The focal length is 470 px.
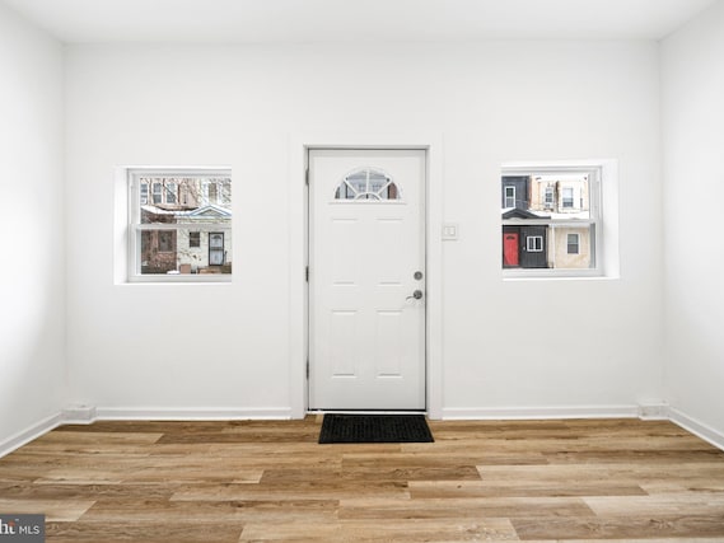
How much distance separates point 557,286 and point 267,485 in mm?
2406

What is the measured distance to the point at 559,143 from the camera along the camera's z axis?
11.3 ft

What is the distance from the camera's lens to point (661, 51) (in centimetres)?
344

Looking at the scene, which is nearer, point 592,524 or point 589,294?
point 592,524

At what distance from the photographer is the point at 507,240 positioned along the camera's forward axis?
3654 millimetres

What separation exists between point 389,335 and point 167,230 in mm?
1917

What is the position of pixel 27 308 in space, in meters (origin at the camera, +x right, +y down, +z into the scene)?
(-2.20, 0.24, 3.10)

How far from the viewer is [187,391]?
3485 millimetres

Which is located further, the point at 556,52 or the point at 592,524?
the point at 556,52

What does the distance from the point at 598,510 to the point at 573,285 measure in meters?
1.68

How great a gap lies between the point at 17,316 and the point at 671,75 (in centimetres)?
473

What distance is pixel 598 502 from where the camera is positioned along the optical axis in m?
2.28

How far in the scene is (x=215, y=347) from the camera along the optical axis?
3.48m

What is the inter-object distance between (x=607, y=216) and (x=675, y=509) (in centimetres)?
210

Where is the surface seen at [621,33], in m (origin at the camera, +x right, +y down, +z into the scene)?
(1.84, -1.69, 3.33)

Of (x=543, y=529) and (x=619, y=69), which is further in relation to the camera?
(x=619, y=69)

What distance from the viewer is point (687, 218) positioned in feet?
10.5

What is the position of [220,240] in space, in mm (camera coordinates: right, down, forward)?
(-1110, -239, 3696)

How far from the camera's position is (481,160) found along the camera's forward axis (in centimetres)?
345

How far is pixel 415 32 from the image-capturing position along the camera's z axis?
3.28m

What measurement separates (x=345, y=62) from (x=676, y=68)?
2330mm
